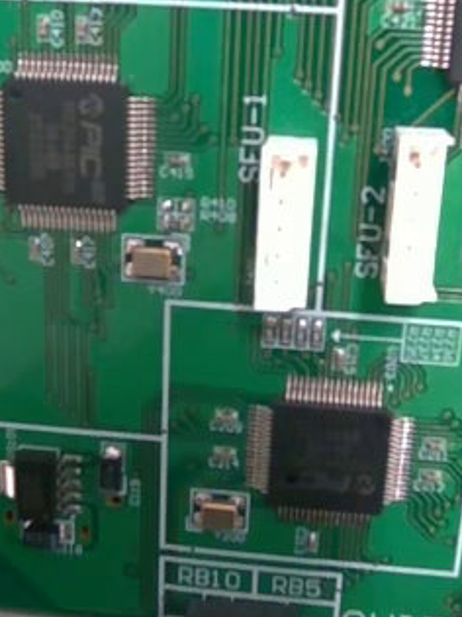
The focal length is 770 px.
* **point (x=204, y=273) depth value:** 6 centimeters
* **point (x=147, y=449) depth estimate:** 7 centimeters
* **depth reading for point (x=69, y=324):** 7 centimeters
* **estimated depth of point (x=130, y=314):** 6 centimeters
